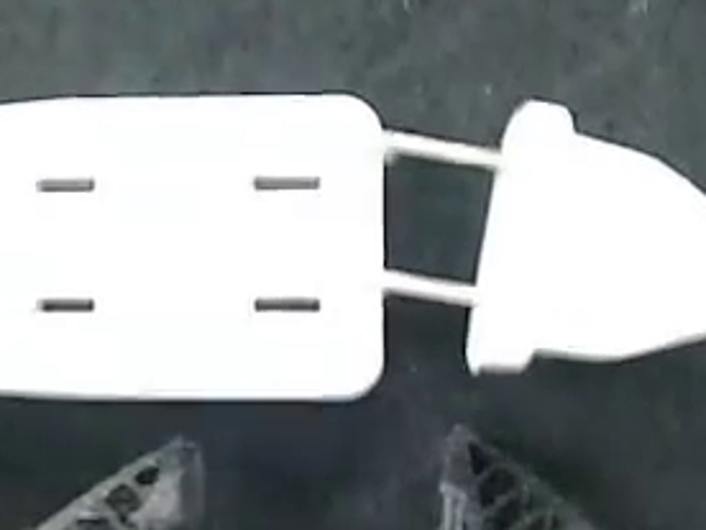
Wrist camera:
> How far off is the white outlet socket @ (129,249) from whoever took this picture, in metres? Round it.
0.12
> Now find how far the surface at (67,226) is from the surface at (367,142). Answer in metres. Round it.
0.03
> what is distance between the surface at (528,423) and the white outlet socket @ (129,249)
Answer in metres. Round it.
0.05
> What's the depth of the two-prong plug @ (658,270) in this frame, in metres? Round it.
0.12
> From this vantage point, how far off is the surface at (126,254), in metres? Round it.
0.12
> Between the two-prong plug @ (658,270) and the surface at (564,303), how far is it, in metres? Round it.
0.01
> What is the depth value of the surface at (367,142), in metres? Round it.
0.12
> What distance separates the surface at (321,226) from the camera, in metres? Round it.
0.12
